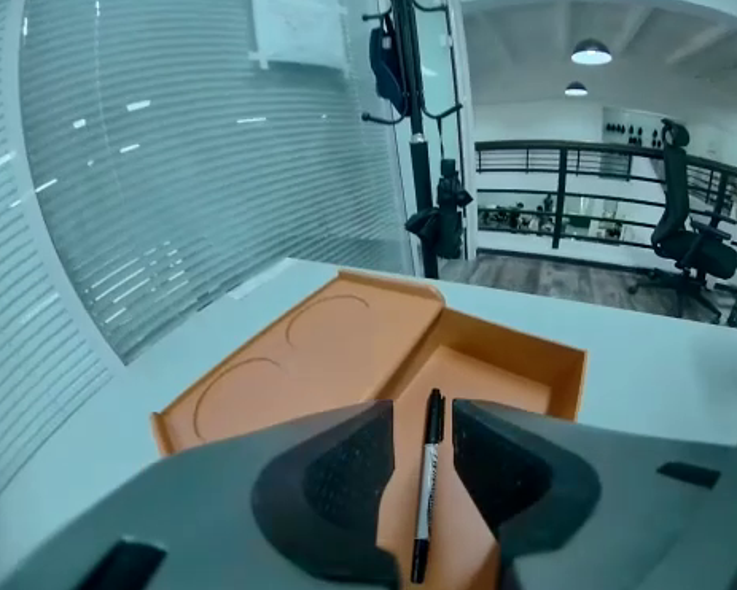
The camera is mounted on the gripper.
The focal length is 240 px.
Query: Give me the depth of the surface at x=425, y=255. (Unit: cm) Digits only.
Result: 74.1
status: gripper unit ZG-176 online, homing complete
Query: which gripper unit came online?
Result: The gripper unit that came online is ZG-176.
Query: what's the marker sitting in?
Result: The marker is in the open orange box on the table.
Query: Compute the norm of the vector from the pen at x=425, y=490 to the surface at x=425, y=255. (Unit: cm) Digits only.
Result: 67.3
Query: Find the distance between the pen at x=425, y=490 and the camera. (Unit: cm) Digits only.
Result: 13.9
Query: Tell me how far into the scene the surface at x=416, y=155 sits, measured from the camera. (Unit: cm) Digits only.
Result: 59.1
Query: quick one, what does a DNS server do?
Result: It translates domain names into IP addresses.
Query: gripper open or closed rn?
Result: Open
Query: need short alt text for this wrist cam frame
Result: Gripper above a marker in an orange box
